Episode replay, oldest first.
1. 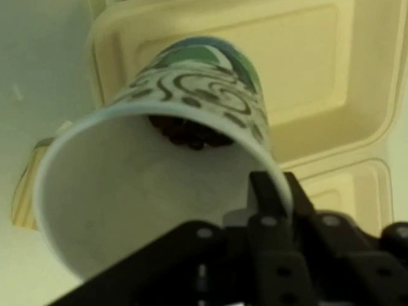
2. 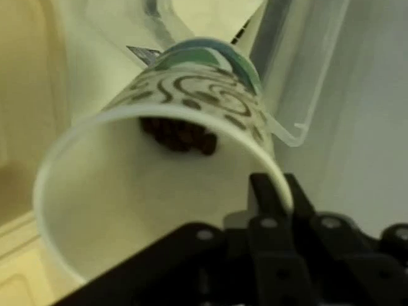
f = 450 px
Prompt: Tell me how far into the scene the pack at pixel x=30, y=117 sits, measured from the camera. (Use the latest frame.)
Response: 0.279 m

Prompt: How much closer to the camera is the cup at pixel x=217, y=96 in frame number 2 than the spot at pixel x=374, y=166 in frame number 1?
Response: 0.241 m

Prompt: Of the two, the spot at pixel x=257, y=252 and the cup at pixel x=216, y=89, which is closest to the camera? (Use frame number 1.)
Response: the spot at pixel x=257, y=252

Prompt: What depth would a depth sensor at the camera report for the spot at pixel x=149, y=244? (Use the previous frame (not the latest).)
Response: 0.115 m

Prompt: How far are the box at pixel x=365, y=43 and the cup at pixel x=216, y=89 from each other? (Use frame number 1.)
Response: 0.247 m

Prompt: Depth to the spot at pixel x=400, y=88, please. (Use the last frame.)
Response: 0.490 m

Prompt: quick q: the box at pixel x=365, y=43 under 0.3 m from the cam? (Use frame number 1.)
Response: no

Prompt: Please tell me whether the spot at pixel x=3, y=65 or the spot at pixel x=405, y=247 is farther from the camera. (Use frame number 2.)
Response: the spot at pixel x=3, y=65

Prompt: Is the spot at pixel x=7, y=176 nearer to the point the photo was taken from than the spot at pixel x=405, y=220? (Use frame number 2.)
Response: yes

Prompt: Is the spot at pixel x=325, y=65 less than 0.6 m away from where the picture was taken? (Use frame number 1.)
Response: yes

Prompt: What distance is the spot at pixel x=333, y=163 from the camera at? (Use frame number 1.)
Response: 0.380 m

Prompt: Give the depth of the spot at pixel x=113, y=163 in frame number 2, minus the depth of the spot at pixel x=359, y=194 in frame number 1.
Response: -0.221 m

